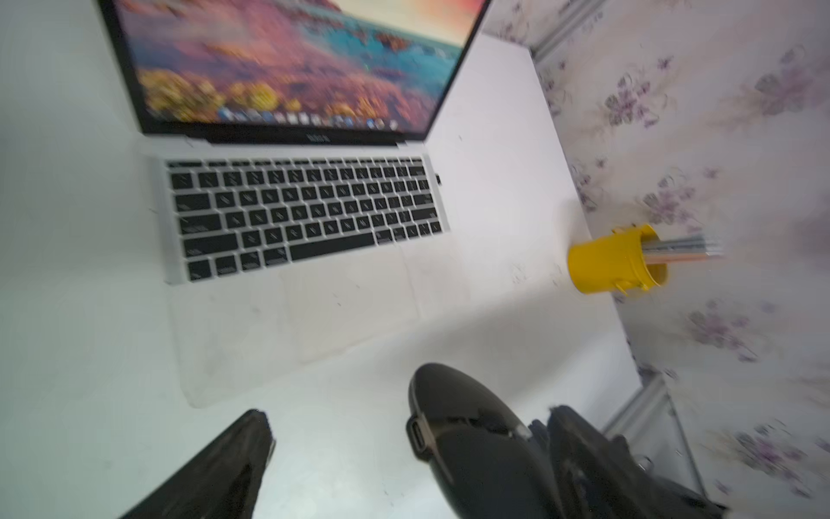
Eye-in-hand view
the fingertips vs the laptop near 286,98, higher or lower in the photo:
lower
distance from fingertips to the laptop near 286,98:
27.9 cm
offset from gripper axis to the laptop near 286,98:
left 11.3 cm, then up 8.8 cm
